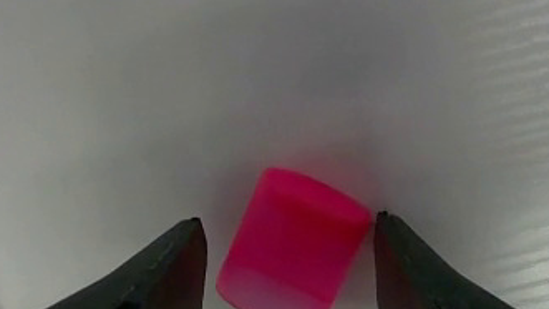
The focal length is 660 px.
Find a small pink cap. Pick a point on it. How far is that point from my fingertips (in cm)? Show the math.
Where the fingertips would meet: at (289, 231), depth ≈ 14.9 cm
Small pink cap: at (292, 248), depth ≈ 14.7 cm
Forward = object depth - fingertip depth = 14.7 - 14.9 = -0.2 cm
Right of the fingertips ≈ 0.1 cm
Down from the fingertips ≈ 0.4 cm
Total distance = sqrt(forward^2 + right^2 + down^2) = sqrt((-0.2)^2 + 0.1^2 + 0.4^2) = 0.5 cm
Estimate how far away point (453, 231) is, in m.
0.154
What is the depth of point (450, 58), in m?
0.142
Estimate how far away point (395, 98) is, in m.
0.146
